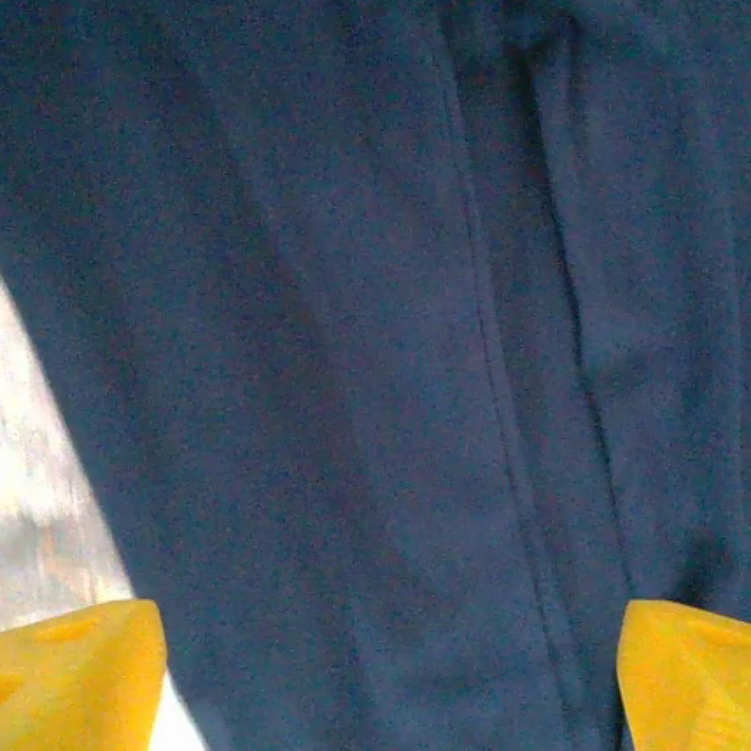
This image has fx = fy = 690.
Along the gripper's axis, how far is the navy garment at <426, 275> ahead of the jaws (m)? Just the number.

0.124

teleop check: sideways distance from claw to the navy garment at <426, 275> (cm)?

right: 1.0

